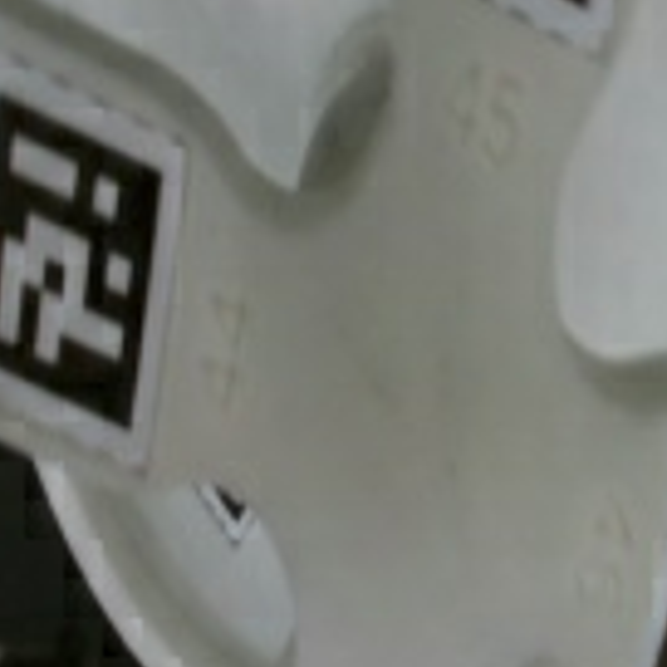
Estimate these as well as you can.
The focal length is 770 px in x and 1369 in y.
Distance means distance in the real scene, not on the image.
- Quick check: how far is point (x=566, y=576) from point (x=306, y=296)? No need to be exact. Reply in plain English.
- Roughly 4 centimeters in a straight line.
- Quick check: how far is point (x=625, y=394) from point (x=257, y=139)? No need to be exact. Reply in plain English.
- Roughly 12 centimeters in a straight line.
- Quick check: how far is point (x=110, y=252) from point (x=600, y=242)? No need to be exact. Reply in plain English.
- Roughly 14 centimeters in a straight line.
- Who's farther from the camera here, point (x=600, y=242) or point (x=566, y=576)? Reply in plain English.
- Point (x=600, y=242).
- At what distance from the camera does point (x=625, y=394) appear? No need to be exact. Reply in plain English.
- Somewhere near 10 centimeters.
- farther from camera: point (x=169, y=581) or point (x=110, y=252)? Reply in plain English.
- That would be point (x=169, y=581).
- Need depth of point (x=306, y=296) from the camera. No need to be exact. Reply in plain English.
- It's roughly 10 centimeters from the lens.
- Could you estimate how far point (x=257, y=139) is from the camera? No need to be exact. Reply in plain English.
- Around 20 centimeters.
